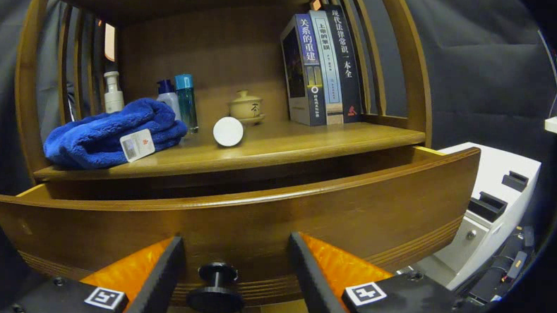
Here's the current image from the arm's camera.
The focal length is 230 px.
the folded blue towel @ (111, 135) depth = 21.4 cm
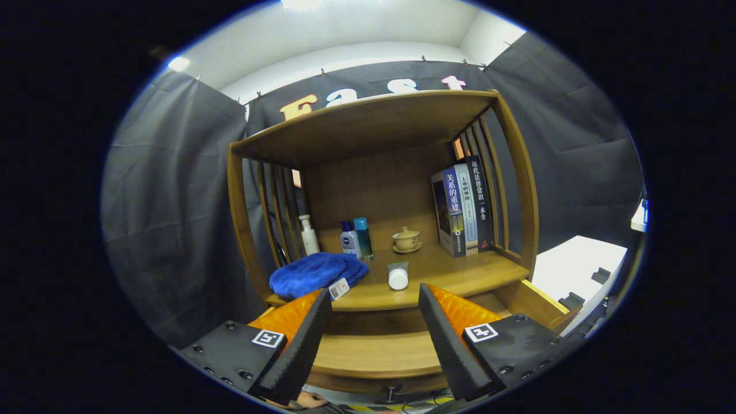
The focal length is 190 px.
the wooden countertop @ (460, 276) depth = 33.2 cm
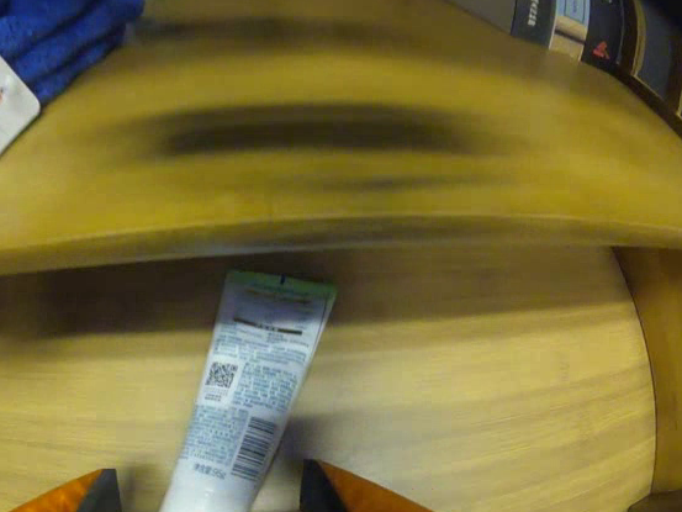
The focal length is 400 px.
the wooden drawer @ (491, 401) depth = 19.6 cm
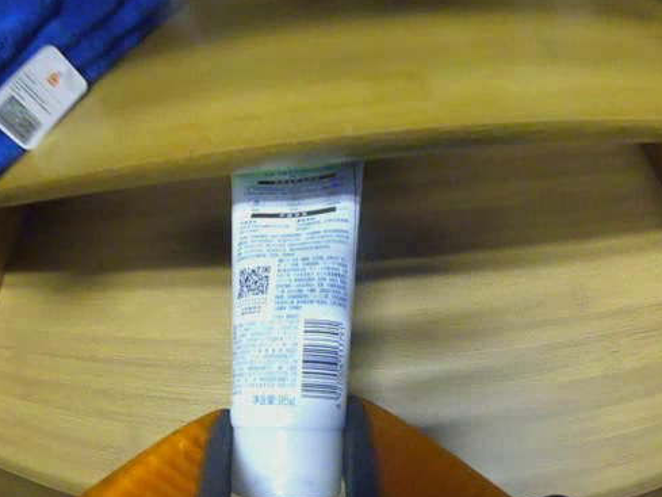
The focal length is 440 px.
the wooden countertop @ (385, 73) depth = 15.7 cm
